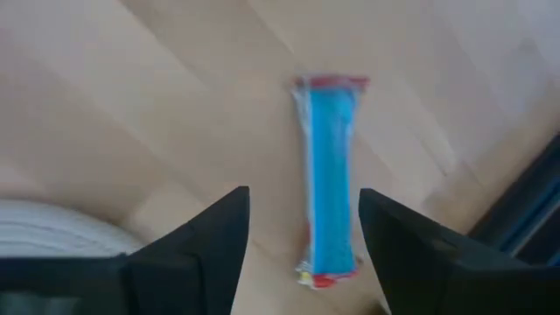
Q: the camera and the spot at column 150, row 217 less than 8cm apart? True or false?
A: false
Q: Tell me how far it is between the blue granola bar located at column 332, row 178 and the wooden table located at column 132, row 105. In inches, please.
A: approx. 4.6in
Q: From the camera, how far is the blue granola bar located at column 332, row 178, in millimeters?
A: approx. 167mm
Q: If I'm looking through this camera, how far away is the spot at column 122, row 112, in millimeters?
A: approx. 147mm
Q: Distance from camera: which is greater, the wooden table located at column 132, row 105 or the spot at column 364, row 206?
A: the wooden table located at column 132, row 105
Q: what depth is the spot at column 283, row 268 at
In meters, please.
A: approx. 0.184m
